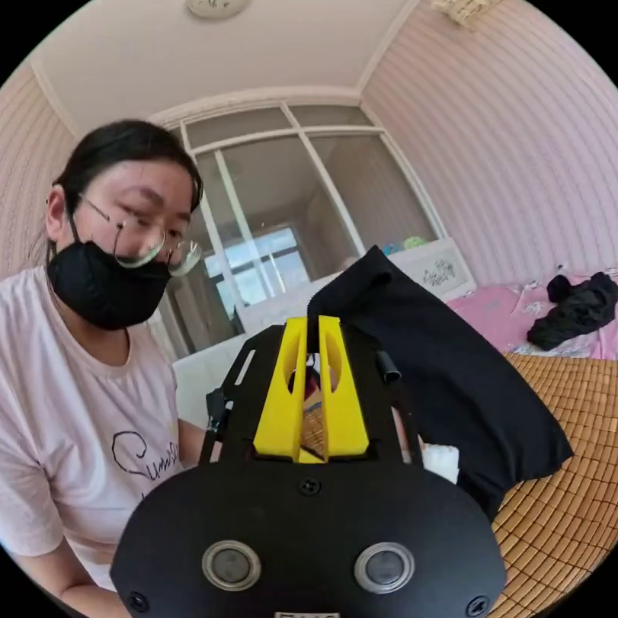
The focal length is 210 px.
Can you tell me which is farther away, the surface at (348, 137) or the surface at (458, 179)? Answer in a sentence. I'd go with the surface at (348, 137).
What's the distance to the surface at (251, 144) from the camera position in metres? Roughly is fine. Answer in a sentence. The depth is 1.7 m.
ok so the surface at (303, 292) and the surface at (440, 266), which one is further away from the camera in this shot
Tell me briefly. Looks like the surface at (440, 266).
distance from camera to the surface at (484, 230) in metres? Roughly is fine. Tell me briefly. Maybe 1.3 m.
